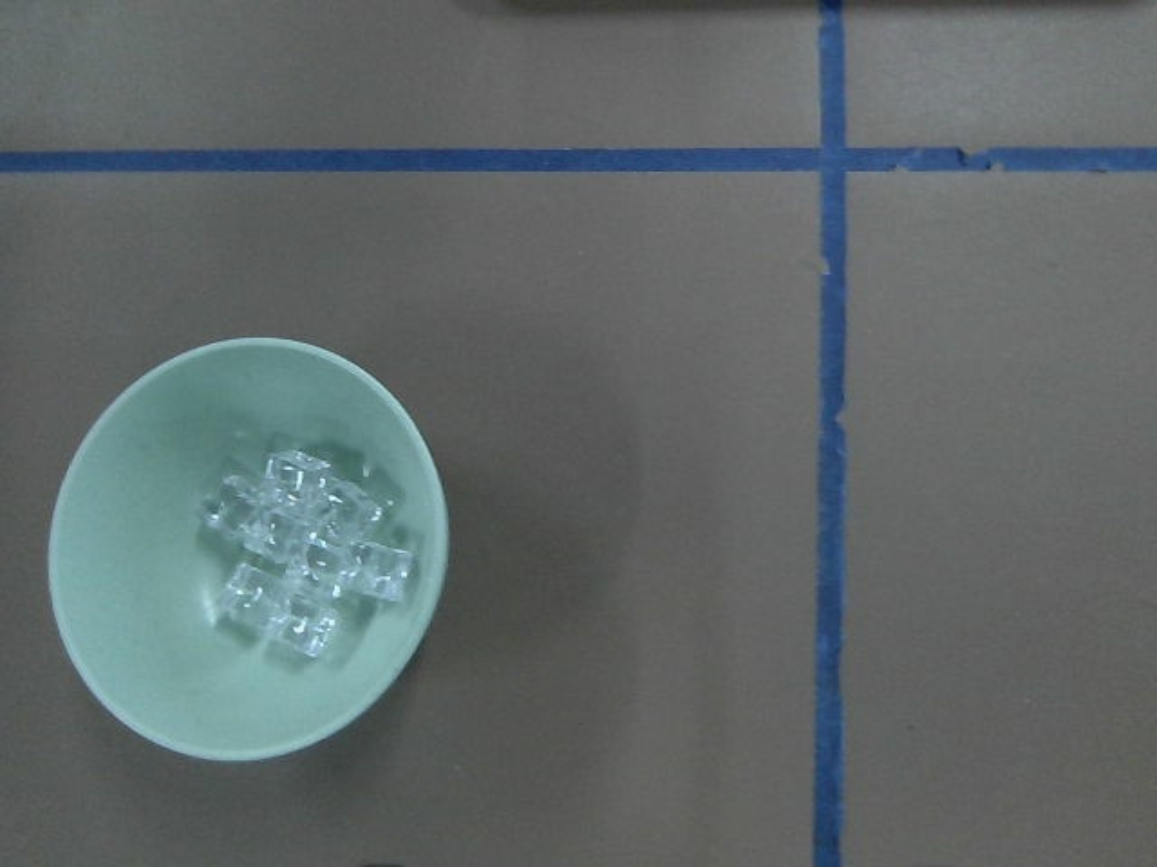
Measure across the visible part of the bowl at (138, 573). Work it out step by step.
True span ≈ 13.5 cm
Edge pixels: (151, 740), (342, 358)
Span in pixels = √((342 − 151)² + (740 − 358)²) = 427 px
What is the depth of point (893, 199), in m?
0.32
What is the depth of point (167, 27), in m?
0.38
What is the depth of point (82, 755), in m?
0.32
